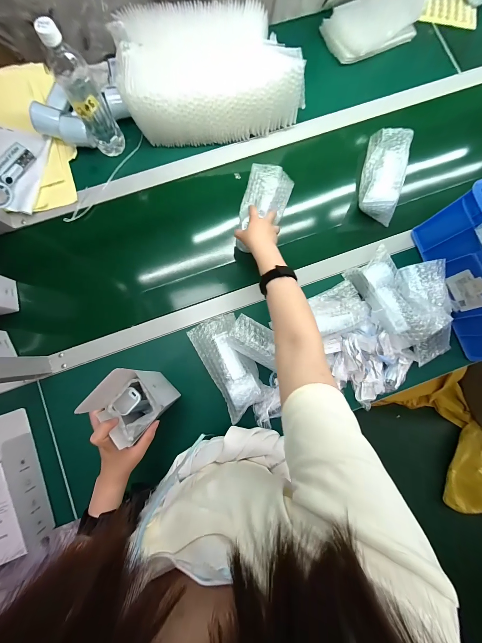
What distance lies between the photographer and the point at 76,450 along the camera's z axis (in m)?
0.532

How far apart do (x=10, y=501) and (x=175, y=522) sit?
0.427m

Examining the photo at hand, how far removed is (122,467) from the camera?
35.7cm

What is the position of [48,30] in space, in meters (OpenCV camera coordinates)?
(-0.294, -0.444, 0.378)

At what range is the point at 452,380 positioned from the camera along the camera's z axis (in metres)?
1.122

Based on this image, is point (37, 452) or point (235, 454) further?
point (37, 452)

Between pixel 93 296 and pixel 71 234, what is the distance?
0.214 metres

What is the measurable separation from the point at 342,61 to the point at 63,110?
68.5cm

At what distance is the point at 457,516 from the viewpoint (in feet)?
3.914

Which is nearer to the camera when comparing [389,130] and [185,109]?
[185,109]

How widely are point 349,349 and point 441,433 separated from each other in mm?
1189

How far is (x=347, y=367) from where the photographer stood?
0.527 m

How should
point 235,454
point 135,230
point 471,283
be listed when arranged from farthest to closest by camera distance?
point 135,230 > point 471,283 > point 235,454

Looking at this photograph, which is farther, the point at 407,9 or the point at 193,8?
the point at 407,9

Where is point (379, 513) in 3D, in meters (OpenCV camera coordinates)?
(0.092, 0.128, 0.163)

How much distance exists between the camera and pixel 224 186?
864 millimetres

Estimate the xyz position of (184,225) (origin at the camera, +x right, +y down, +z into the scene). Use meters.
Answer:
(-0.205, -0.351, 0.901)

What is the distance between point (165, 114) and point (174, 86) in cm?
5.2

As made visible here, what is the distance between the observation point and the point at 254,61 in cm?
50.6

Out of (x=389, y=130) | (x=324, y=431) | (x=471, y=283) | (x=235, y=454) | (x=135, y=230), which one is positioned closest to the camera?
(x=324, y=431)

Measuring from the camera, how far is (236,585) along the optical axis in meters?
0.147

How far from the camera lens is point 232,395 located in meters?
0.478

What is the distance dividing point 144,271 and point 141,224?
0.568 feet
